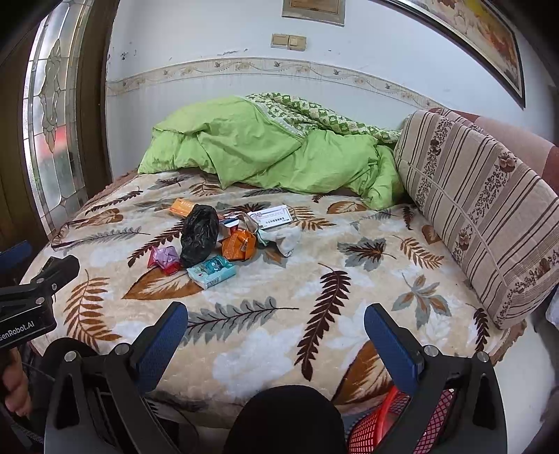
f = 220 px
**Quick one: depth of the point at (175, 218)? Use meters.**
0.524 meters.

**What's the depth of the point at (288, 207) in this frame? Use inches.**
25.5 inches.

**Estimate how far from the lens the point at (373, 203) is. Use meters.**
0.685 meters.

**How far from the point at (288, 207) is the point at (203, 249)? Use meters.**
0.364 meters.

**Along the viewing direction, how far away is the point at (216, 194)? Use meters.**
0.682 meters.

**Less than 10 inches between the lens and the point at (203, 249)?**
No.

